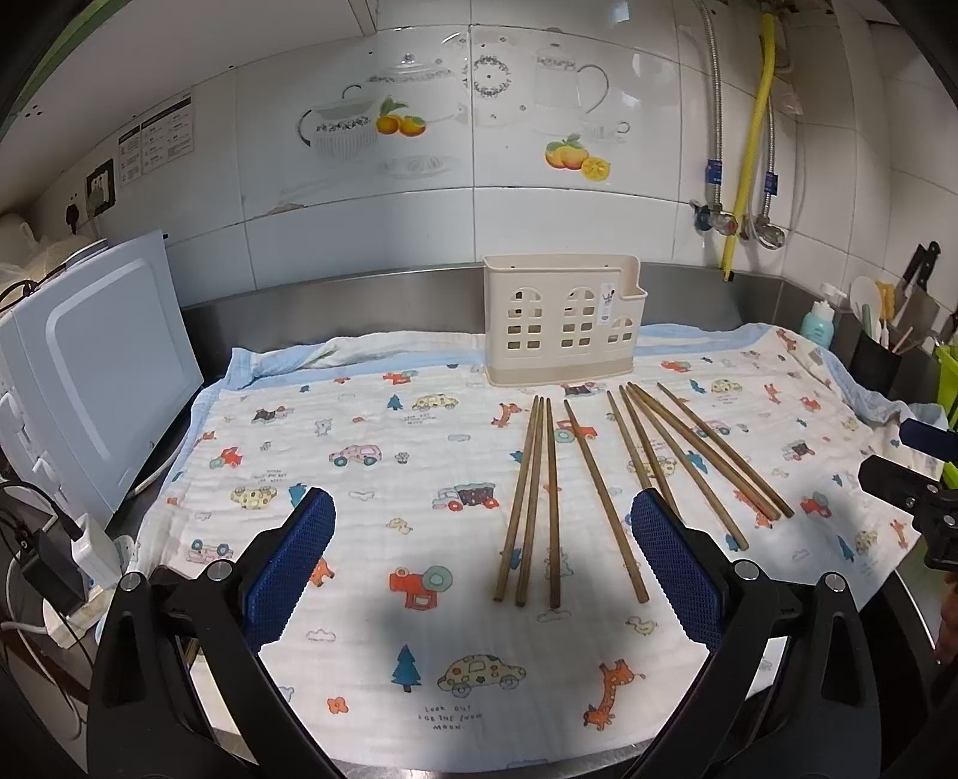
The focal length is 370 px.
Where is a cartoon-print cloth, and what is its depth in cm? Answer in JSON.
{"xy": [397, 658], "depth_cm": 17.8}
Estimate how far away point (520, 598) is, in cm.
21.6
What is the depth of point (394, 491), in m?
0.300
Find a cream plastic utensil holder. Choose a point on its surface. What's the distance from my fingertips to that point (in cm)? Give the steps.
Where the fingertips would meet: pixel (482, 483), depth ≈ 13.1 cm
Cream plastic utensil holder: pixel (563, 317), depth ≈ 39.5 cm
Ahead = object depth − fingertip depth = 39.5 − 13.1 = 26.4 cm
Right of the fingertips ≈ 8.9 cm
Down from the fingertips ≈ -11.1 cm
Distance = √(ahead² + right² + down²) = √(26.4² + 8.9² + (-11.1)²) = 30.0 cm
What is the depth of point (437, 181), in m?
0.434
